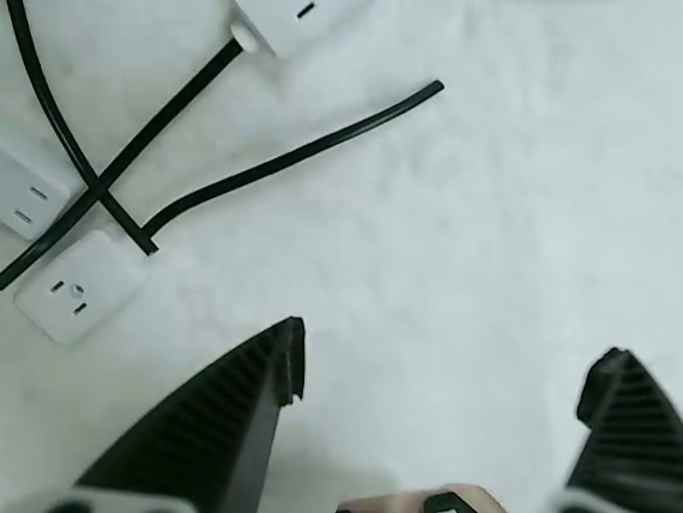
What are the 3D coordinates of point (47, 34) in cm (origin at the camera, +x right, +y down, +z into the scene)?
(-10.8, -8.2, 19.7)

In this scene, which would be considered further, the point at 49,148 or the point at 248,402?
the point at 49,148

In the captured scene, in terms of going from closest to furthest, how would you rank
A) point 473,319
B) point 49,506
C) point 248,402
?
1. point 49,506
2. point 248,402
3. point 473,319

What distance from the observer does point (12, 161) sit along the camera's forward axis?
19.6cm

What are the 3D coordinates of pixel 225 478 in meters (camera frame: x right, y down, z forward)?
(-0.018, 0.034, 0.083)

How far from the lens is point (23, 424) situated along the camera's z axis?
0.894 feet

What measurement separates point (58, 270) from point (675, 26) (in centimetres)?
25.3

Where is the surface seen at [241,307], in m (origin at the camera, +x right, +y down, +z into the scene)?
(-0.045, 0.023, 0.241)

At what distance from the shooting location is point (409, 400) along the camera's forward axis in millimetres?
252

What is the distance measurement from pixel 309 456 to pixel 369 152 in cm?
15.1

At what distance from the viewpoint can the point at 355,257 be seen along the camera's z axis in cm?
22.8

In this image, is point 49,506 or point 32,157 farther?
point 32,157

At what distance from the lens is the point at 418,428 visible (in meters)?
0.258

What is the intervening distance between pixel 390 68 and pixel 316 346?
12.2cm

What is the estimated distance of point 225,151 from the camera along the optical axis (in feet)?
0.705

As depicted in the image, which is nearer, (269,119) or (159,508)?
(159,508)

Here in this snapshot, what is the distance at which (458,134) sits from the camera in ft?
0.682

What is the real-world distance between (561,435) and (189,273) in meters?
0.184

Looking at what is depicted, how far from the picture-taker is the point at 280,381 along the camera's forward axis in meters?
0.120

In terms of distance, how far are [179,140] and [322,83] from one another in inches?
2.41

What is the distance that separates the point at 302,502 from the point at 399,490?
5.0 centimetres

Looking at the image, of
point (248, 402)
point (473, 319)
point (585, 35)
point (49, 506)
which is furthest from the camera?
point (473, 319)

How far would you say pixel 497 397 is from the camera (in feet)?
0.817
